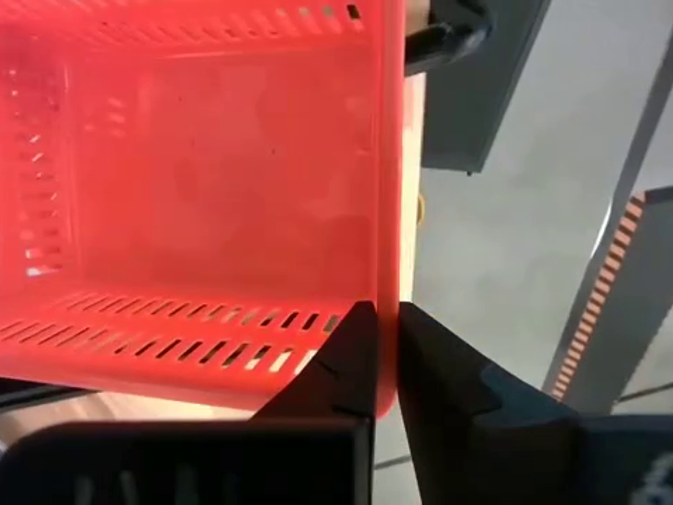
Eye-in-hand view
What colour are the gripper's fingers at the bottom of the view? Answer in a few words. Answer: They are black.
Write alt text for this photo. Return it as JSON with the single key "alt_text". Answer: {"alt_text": "Wrist camera view of a black gripper at the edge of an empty red plastic basket with slotted sides, above a grey floor."}
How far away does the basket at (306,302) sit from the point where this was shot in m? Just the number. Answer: 0.197
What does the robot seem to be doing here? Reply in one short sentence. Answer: The gripper seems to be grasping the rim of an empty plastic basket, perhaps to move it.
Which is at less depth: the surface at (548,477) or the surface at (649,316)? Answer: surface at (548,477)
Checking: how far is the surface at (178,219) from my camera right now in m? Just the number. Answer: 0.212
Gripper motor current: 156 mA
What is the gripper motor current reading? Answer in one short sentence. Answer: The gripper motor current is 156 mA.
